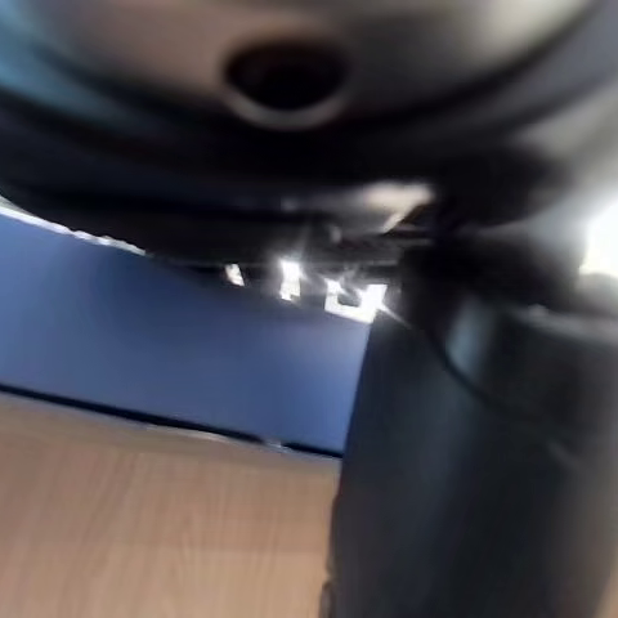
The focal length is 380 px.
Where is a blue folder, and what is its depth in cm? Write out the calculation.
Location: (61, 335)
Opposite edges: (77, 404), (124, 251)
Size in the image = sqrt((124 - 77)**2 + (404 - 251)**2) = 160 px
True size ~ 2.6 cm
Depth = focal length * true size / size in the image = 380 * 2.6 / 160 = 6.2 cm
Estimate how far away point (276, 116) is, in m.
0.043
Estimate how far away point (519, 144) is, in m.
0.042
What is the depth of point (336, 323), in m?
0.077
